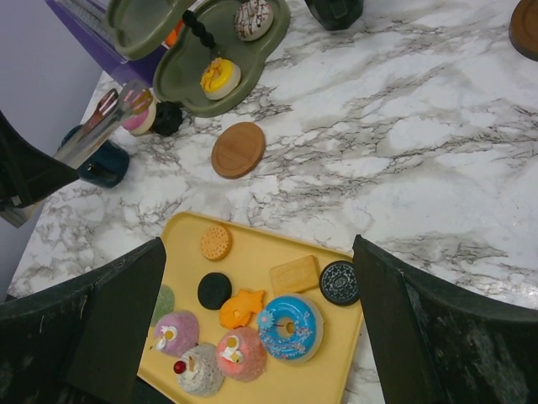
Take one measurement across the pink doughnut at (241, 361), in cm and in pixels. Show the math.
True size ≈ 5.6 cm
Opposite edges: (230, 331), (251, 380)
Size in pixels = √((251 - 230)² + (380 - 331)²) = 53 px
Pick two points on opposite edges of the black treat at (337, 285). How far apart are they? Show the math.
True size ≈ 4.5 cm
Opposite edges: (333, 262), (342, 306)
Size in pixels = √((342 - 333)² + (306 - 262)²) = 45 px
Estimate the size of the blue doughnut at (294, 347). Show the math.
True size ≈ 6.1 cm
Opposite edges: (289, 295), (289, 359)
Size in pixels = 359 - 295 = 64 px
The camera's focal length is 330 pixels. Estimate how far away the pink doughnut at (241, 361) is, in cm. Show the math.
Depth = focal length · true size / size in pixels = 330 · 5.6 / 53 = 34.9 cm
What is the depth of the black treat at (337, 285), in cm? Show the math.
Depth = focal length · true size / size in pixels = 330 · 4.5 / 45 = 33.0 cm
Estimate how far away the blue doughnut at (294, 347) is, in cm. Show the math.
Depth = focal length · true size / size in pixels = 330 · 6.1 / 64 = 31.5 cm
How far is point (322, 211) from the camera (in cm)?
39.2
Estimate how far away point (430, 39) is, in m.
0.403
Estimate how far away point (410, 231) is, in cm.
33.7
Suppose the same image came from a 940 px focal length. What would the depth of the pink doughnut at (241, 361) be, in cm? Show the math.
Depth = focal length · true size / size in pixels = 940 · 5.6 / 53 = 99.3 cm
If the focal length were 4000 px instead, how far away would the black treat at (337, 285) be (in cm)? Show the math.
Depth = focal length · true size / size in pixels = 4000 · 4.5 / 45 = 400.0 cm
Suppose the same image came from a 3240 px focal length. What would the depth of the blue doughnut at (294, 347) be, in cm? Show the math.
Depth = focal length · true size / size in pixels = 3240 · 6.1 / 64 = 308.8 cm
